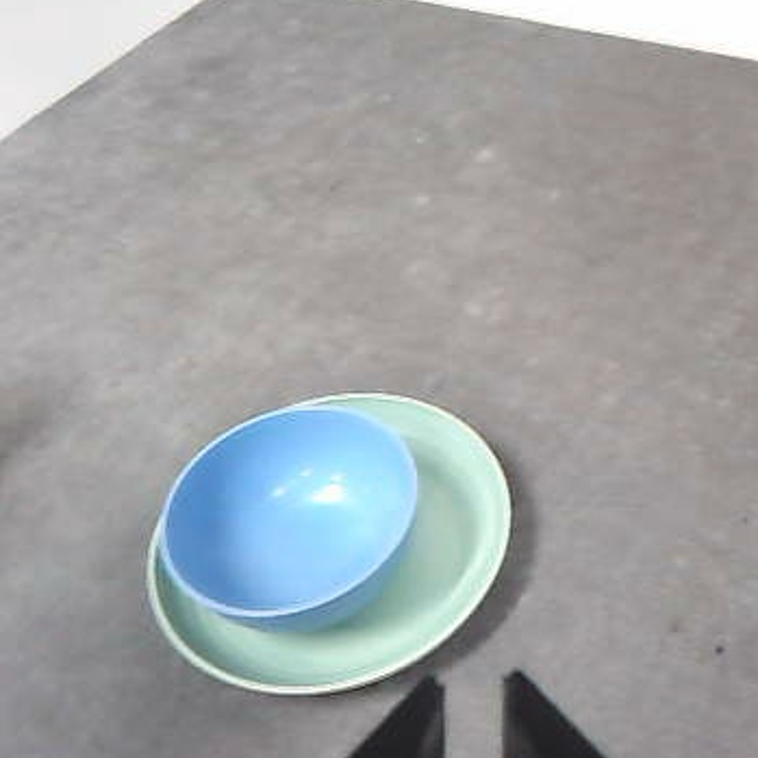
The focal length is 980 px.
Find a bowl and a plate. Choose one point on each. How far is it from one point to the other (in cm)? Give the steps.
Bowl: pixel (292, 518), depth ≈ 55.6 cm
Plate: pixel (465, 531), depth ≈ 54.5 cm
Gap across the image ≈ 9.9 cm
Depth gap = 55.6 - 54.5 = 1.1 cm
Straight-line distance = √(gap across the image² + depth gap²) = √(9.9² + 1.1²) = 10.0 cm
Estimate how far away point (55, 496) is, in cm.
60.8
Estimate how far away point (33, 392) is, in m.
0.669
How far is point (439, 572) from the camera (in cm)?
53.0
